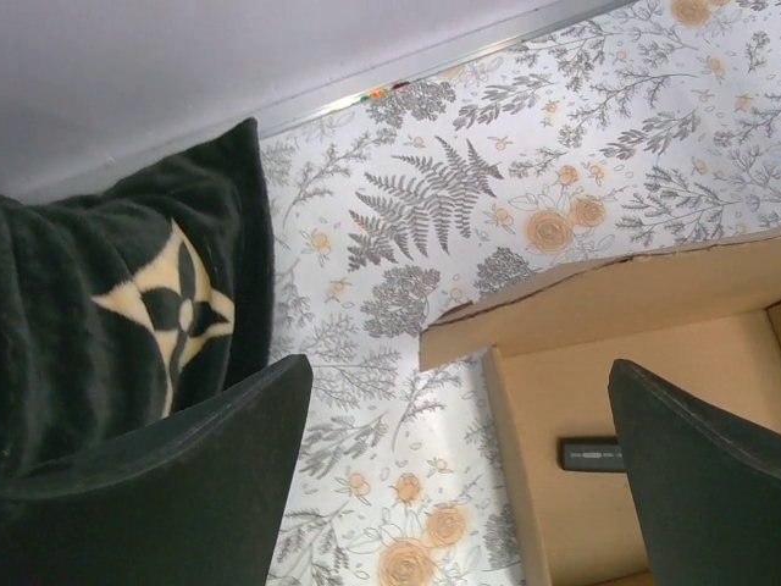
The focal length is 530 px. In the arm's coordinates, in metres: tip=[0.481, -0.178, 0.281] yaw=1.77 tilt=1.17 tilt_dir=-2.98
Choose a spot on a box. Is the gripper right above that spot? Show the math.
Box: at (724, 342)
Where the gripper would land: (434, 425)
Gap right in the image ≈ 0.242 m
Gap up in the image ≈ 0.068 m
Image right, in the arm's axes = (cos(yaw), sin(yaw)) = (cos(1.77), sin(1.77)) = (-0.198, 0.980)
Image up, in the arm's axes = (-sin(yaw), cos(yaw)) = (-0.980, -0.198)
Move = gap right · image right + gap up · image up = 0.242 · (-0.198, 0.980) + 0.068 · (-0.980, -0.198) = (-0.115, 0.224) m
New position = tip + move = (0.481, -0.178) + (-0.115, 0.224) = (0.366, 0.046) m
Distance to move = √((-0.115)² + 0.224²) = 0.252 m
Lined up (within 0.02 m)? 0.252 ≥ 0.02, so no
